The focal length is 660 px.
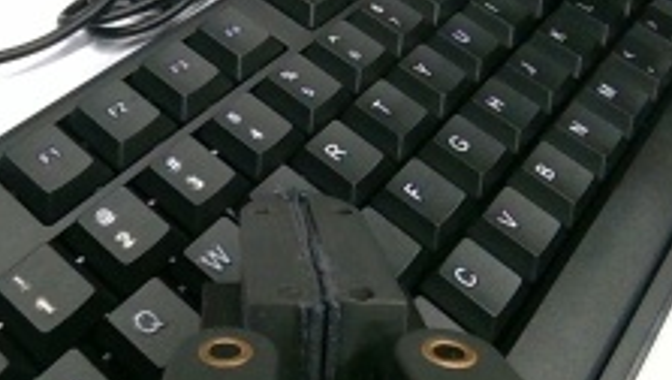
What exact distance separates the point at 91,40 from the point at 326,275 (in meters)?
0.13

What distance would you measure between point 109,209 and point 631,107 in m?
0.14

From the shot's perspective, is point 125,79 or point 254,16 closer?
point 125,79

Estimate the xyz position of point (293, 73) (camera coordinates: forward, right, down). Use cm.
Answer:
(15.7, -1.0, -2.8)

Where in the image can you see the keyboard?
(441, 101)

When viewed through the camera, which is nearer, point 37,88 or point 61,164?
point 61,164

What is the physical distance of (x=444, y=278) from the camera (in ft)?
0.44

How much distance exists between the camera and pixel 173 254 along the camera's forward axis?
12.5cm

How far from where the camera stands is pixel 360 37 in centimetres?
17.0

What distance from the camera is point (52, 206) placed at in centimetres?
12.2

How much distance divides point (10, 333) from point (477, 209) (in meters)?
0.10

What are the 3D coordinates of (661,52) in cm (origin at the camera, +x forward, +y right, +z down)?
(19.8, 9.0, -3.8)

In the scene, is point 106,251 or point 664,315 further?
point 664,315

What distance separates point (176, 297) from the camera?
117 mm

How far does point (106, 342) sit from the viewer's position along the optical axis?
0.364ft

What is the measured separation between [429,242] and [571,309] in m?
0.03

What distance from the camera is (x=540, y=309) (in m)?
0.14

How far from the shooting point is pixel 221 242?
0.412ft
